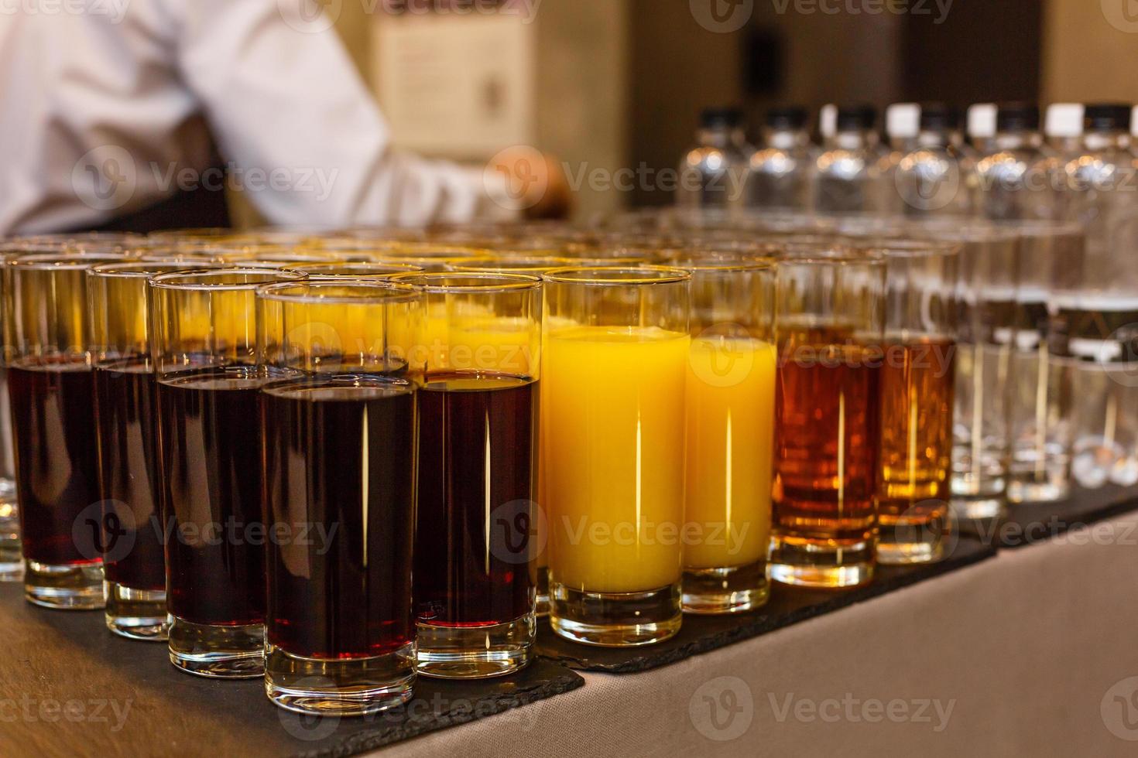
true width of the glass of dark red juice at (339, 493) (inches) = 2.1
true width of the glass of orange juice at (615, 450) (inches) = 2.1
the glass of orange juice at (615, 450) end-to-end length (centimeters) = 14.7
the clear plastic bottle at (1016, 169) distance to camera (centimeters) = 113.8
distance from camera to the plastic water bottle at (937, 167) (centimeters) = 121.5
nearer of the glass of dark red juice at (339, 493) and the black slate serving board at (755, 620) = glass of dark red juice
